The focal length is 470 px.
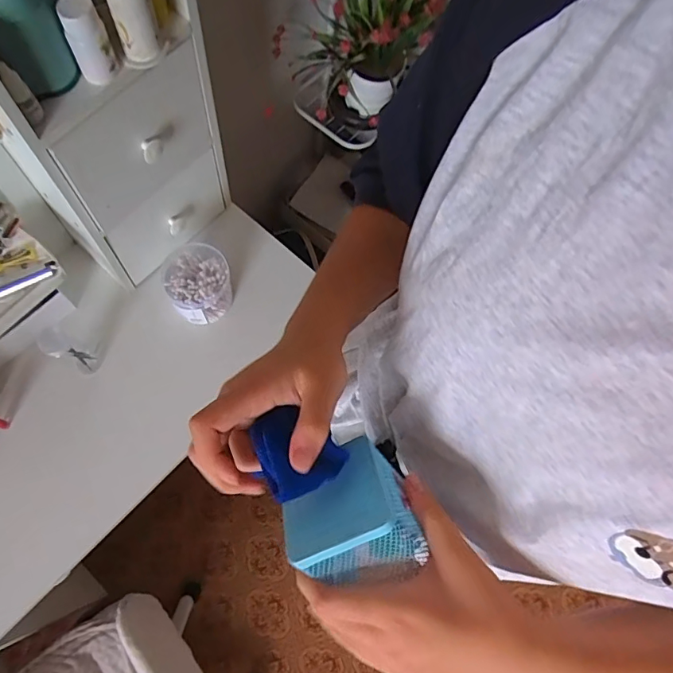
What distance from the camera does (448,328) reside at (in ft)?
0.92

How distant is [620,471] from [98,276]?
0.74 meters

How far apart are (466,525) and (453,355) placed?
0.13m

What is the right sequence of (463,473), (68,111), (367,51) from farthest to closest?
1. (367,51)
2. (68,111)
3. (463,473)

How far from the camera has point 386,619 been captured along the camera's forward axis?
0.843 feet

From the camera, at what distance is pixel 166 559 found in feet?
3.92

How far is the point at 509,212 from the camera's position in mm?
248

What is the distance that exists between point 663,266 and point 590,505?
113mm

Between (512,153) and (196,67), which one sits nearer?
(512,153)

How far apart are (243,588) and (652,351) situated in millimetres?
1322

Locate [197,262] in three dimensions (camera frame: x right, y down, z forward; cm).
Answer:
(-21.3, -10.7, 69.0)

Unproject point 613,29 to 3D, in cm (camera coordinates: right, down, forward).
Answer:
(10.5, -11.8, 21.4)

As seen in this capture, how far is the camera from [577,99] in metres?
0.22

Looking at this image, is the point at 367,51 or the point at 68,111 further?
the point at 367,51

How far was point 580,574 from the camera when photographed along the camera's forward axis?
26.4 centimetres

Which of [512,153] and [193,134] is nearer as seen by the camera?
[512,153]

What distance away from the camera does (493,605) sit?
0.867 feet

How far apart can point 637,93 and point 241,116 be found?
0.84 m

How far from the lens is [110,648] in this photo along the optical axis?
30.76 inches

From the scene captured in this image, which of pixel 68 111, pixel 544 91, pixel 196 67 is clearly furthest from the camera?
pixel 196 67

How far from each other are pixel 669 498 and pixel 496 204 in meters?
0.15

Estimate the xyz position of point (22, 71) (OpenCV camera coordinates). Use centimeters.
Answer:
(-29.5, -24.5, 42.2)

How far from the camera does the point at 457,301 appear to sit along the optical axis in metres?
0.27
